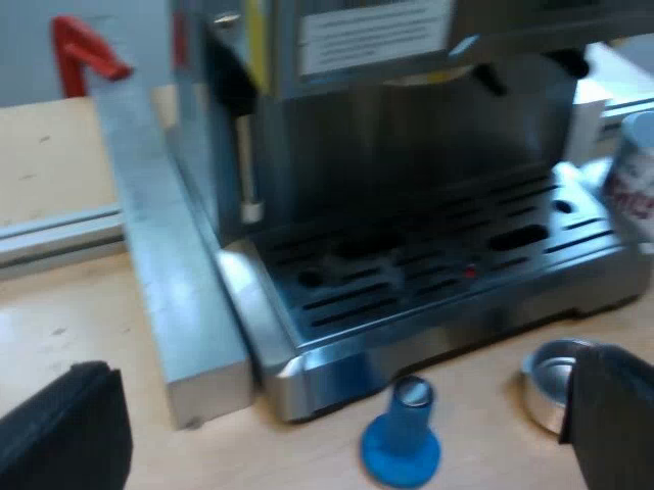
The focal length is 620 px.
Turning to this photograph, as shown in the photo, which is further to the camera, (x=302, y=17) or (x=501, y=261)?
(x=501, y=261)

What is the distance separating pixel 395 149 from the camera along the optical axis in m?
0.470

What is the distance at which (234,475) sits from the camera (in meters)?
0.385

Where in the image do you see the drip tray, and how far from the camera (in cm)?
[439, 276], 44.1 cm

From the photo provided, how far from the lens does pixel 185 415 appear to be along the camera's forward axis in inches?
15.76

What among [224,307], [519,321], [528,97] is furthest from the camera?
[528,97]

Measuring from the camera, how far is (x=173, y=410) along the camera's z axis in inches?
15.46

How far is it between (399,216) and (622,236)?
17.1 cm

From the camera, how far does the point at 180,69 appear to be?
0.458 meters

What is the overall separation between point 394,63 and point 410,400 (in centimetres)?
18.1

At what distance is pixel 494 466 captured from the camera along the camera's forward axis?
15.64 inches

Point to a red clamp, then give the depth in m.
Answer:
(82,51), 0.651 m

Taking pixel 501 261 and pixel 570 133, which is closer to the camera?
pixel 501 261

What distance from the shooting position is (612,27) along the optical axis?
0.322m

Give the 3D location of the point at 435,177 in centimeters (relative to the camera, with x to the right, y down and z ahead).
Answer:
(8.2, -6.9, 50.7)

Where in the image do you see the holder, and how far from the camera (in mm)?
(555, 373), 429 mm

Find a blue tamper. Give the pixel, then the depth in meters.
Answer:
(401, 445), 0.368 meters

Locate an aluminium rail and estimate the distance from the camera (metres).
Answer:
[164, 265], 0.444 metres

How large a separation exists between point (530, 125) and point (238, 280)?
27.2cm

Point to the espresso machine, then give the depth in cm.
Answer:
(409,153), 47.9 cm

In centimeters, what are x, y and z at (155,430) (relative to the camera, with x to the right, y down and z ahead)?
(-11.7, 11.1, 40.6)

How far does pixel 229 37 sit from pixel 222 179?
12.9 centimetres

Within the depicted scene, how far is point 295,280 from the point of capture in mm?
431
